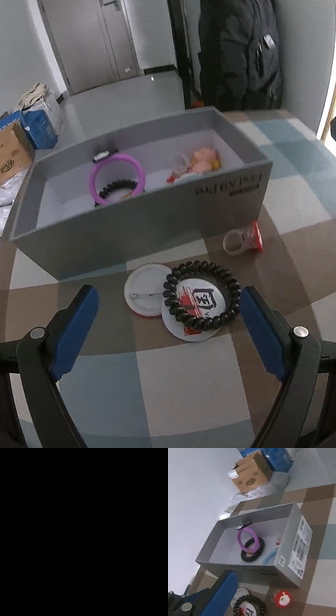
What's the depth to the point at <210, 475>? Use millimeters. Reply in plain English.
The point at <210, 475> has a depth from the camera of 1173 mm.
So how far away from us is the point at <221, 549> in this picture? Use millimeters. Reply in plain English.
The distance between the lens and the point at <221, 549> is 329 mm.
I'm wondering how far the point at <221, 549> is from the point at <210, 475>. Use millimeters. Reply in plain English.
The point at <210, 475> and the point at <221, 549> are 995 mm apart.
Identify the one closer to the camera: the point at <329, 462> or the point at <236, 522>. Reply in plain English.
When the point at <329, 462> and the point at <236, 522> are compared by distance to the camera, the closer is the point at <236, 522>.
